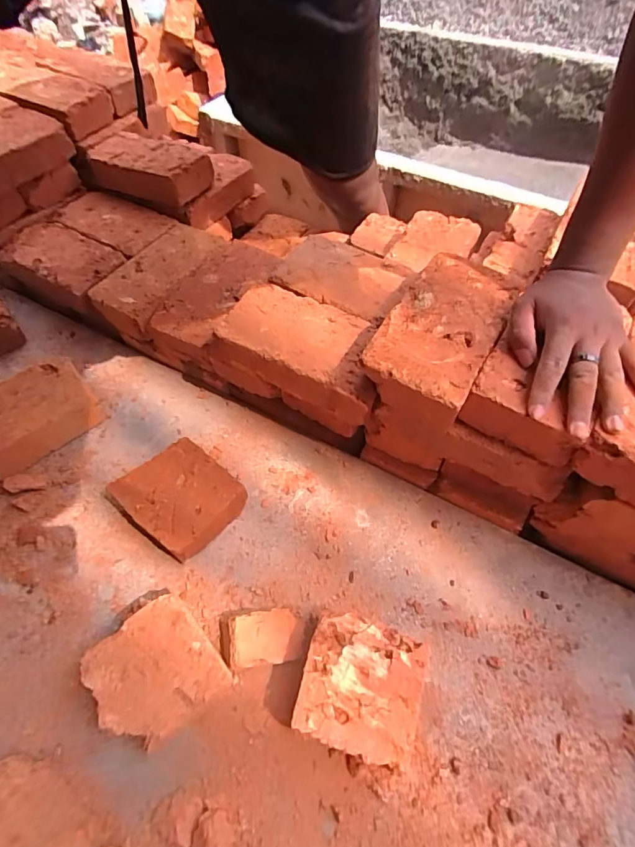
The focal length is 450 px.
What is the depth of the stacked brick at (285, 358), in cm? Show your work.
Edge pixels: (220, 318), (368, 416)
Real size ≈ 20.9 cm
Size in the image = √((368 - 220)² + (416 - 318)²) = 178 px
Distance from the camera = focal length × real size / size in the image = 450 × 20.9 / 178 = 52.8 cm
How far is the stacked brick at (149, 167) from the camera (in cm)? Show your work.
Edge pixels: (85, 161), (213, 183)
Real size ≈ 21.6 cm
Size in the image = √((213 - 85)² + (183 - 161)²) = 130 px
Distance from the camera = focal length × real size / size in the image = 450 × 21.6 / 130 = 74.8 cm
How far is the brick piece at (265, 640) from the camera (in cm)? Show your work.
Edge pixels: (227, 637), (303, 637)
Real size ≈ 7.6 cm
Size in the image = 303 - 227 = 76 px
Distance from the camera = focal length × real size / size in the image = 450 × 7.6 / 76 = 45.0 cm
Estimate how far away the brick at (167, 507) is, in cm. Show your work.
Edge pixels: (140, 465), (215, 539)
Real size ≈ 12.1 cm
Size in the image = √((215 - 140)² + (539 - 465)²) = 105 px
Distance from the camera = focal length × real size / size in the image = 450 × 12.1 / 105 = 51.9 cm
